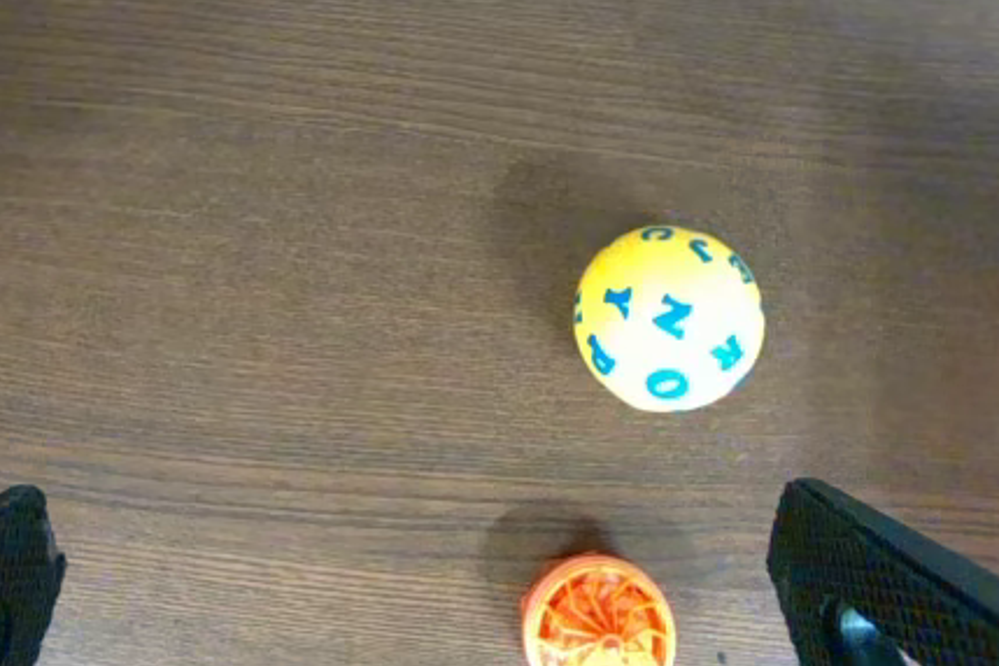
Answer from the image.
In the camera's picture, would you move the gripper up or down to point at the small orange toy at (x=597, y=615)? Reply in plain English.
Answer:
Move the hand down.
Is the target, the yellow ball at (x=669, y=322), left or right of where the fingers are? Reply in plain English.
Answer:
Right, I think.
sideways offset the small orange toy at (x=597, y=615) vs gripper
Reply in plain English.
Answer:
Approximately 6.1 centimetres right.
